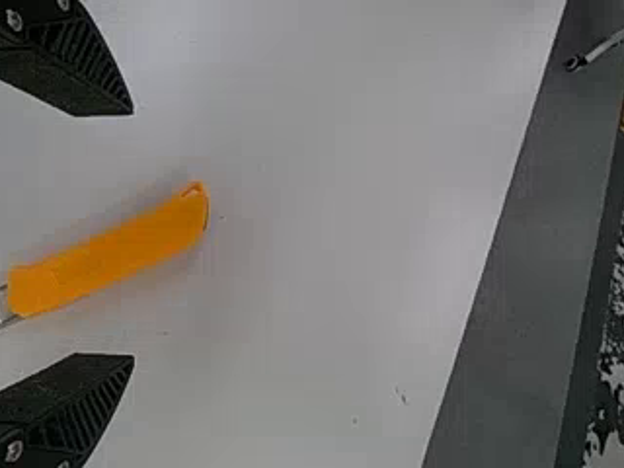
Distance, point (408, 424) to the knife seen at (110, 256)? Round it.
0.24 metres
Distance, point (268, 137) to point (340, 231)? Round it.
0.09 metres
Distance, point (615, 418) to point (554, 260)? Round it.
0.59 metres
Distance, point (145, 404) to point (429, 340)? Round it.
0.22 metres
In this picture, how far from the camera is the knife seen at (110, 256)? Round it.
0.24 metres
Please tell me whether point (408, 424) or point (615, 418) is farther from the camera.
point (615, 418)
